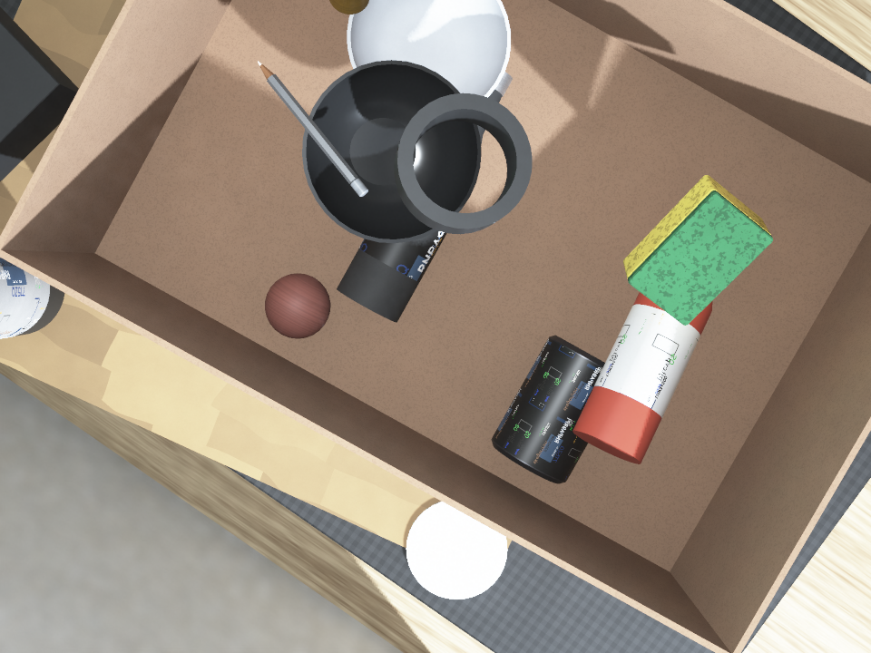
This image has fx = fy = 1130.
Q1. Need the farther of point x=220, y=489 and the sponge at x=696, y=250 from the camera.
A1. point x=220, y=489

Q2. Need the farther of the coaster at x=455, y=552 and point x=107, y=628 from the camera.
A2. point x=107, y=628

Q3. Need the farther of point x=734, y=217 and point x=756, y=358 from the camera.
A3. point x=756, y=358

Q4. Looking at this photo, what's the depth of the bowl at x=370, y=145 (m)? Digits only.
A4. 0.916

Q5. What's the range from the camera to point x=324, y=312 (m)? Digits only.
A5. 0.967

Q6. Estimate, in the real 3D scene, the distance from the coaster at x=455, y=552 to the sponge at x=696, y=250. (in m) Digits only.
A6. 0.363

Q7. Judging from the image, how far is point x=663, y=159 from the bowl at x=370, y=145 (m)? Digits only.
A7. 0.269

